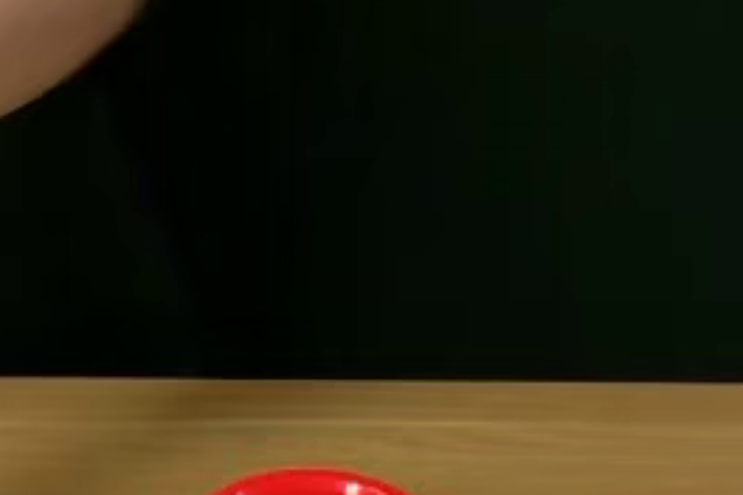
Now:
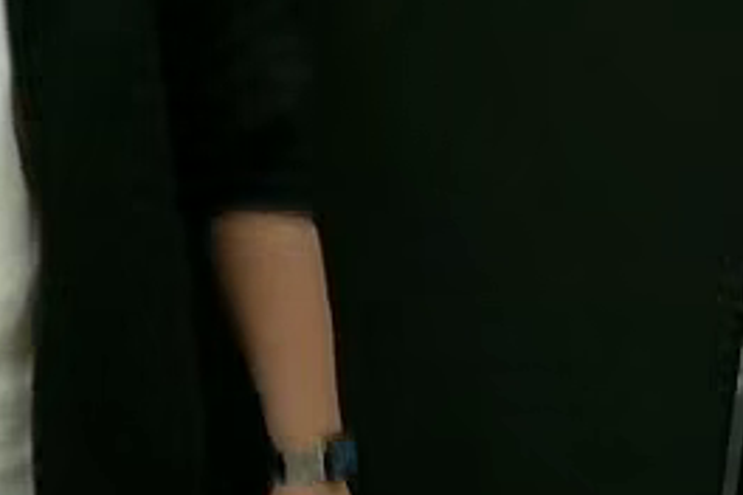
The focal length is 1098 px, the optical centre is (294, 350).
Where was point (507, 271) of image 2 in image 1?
[723, 65]
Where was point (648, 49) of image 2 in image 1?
out of view
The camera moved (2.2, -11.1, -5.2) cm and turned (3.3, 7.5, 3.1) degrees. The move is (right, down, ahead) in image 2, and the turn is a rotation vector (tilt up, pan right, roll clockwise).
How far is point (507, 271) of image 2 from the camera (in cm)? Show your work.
In image 1: (723, 65)
Lens distortion: small
Corrected for the turn = (723, 65) rotated by (-3.3, -7.5, -3.1) degrees = (547, 124)
Shift in y = 124 − 271 = -147 px
Pixels from centre = 124 − 350 = -226 px
Depth = (focal length × move down − pixels from centre × move ahead) ÷ shift = (1098 × (-11.1) − (-226) × (-5.2)) ÷ (-147) = (-12187.8 − 1175.2) ÷ (-147) = -13363 ÷ (-147) = 90.9 cm
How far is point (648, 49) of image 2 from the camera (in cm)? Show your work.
In image 1: out of view, so can't triangulate
Depth ≈ 86.7 cm
